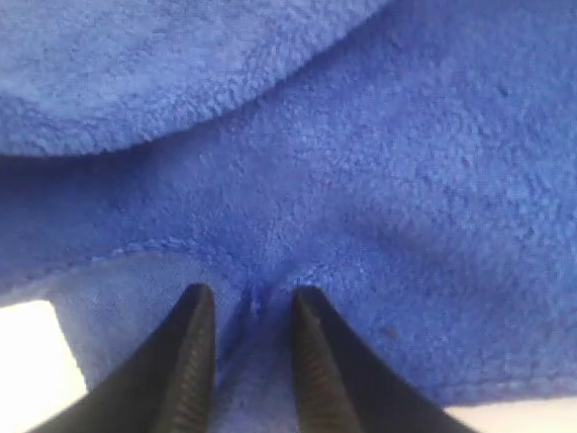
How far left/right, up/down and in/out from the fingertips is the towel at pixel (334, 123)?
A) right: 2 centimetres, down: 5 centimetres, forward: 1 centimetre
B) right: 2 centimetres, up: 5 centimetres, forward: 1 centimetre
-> B
